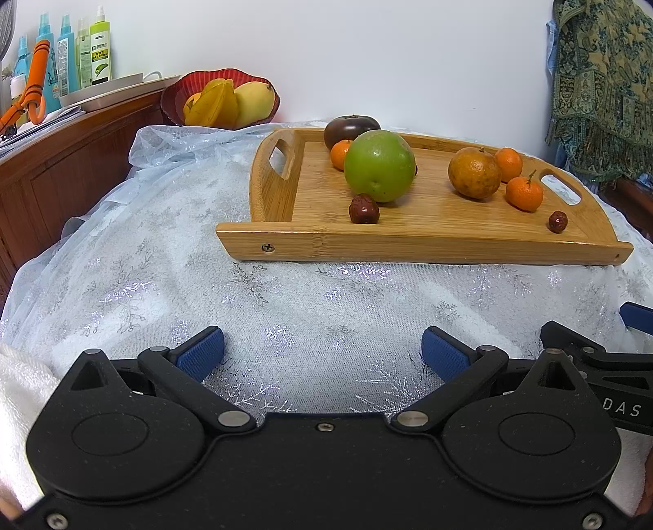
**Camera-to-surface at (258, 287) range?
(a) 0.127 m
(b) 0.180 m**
(b)

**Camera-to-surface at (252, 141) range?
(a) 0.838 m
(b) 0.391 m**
(b)

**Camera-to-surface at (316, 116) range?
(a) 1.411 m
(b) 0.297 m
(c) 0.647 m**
(c)

